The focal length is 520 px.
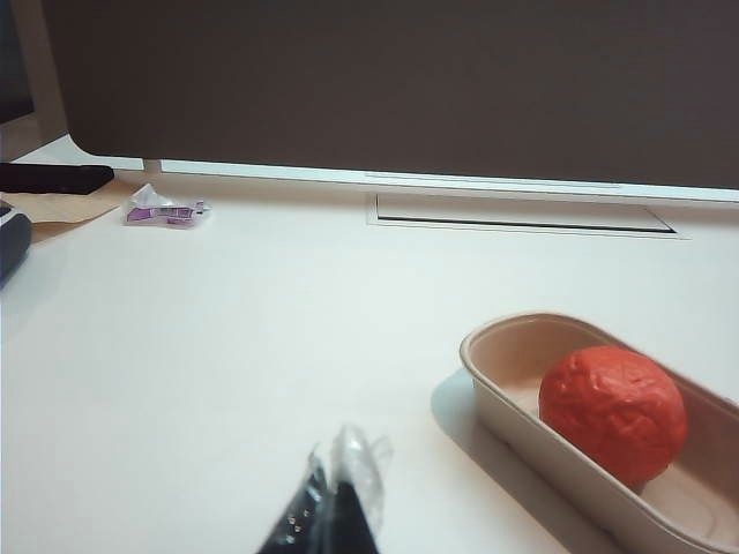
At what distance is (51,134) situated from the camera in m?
0.807

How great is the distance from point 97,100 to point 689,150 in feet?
2.603

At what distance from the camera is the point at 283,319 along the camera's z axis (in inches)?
17.04

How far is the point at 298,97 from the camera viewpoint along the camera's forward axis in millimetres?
680

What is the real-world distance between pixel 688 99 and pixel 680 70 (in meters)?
0.042

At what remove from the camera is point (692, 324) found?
463mm

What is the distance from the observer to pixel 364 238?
58.7 centimetres

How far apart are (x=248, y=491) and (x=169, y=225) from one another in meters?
0.387

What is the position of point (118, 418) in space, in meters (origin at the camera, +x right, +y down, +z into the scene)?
(-0.160, 0.086, 0.324)

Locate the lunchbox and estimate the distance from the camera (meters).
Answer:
(509, 345), 0.362 meters

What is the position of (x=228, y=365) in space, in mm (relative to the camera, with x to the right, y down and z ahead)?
(-108, 62, 376)

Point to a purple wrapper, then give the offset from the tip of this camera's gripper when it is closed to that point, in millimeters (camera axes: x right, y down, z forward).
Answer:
(165,210), offset (-233, -115, 502)

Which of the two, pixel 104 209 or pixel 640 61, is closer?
pixel 104 209

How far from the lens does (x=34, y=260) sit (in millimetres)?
496

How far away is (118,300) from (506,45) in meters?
0.526

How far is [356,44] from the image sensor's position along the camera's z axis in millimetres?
647

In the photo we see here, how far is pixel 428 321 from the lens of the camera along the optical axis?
0.444 metres

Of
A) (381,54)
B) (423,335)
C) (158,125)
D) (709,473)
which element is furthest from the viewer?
(158,125)

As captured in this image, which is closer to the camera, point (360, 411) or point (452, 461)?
point (452, 461)
